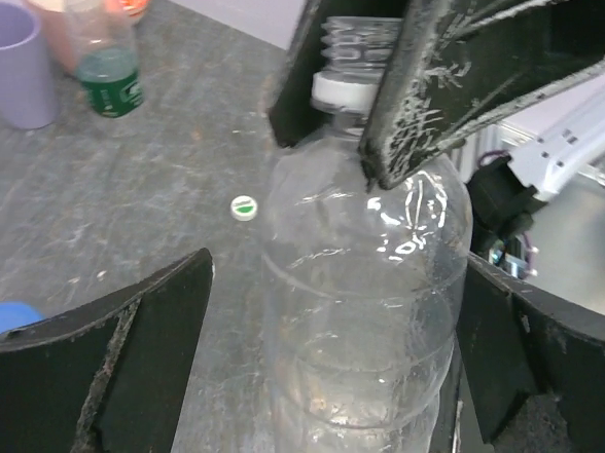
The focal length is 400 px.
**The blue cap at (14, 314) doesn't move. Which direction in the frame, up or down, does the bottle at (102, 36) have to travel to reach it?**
down

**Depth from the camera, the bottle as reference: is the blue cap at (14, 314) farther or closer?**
closer

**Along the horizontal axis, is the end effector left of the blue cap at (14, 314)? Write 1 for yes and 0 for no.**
0

